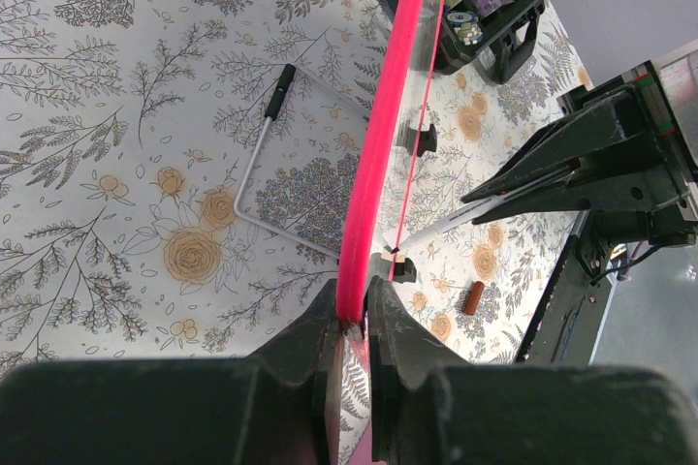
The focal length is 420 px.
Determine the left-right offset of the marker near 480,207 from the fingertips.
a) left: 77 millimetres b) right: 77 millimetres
b

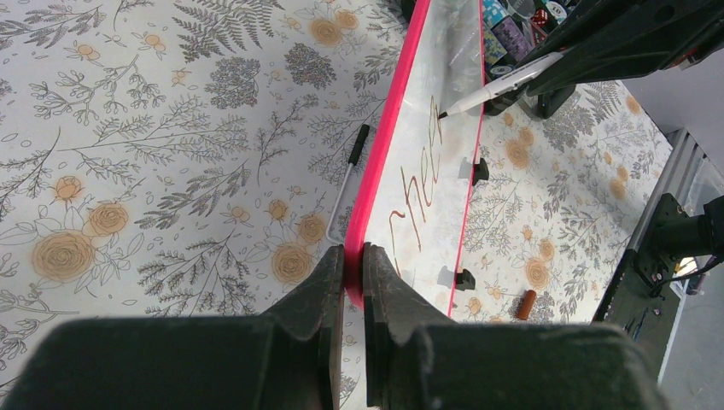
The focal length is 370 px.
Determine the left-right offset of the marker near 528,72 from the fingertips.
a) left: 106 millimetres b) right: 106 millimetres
b

